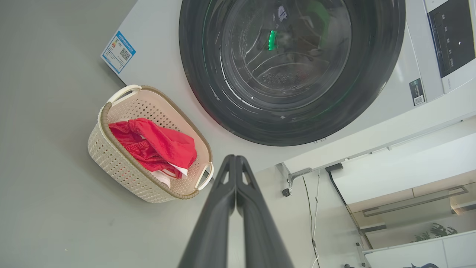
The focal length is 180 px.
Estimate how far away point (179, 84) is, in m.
0.51
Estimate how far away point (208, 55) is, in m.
0.44
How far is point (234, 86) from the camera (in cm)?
48.3
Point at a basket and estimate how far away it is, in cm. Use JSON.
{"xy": [146, 103], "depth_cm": 48.9}
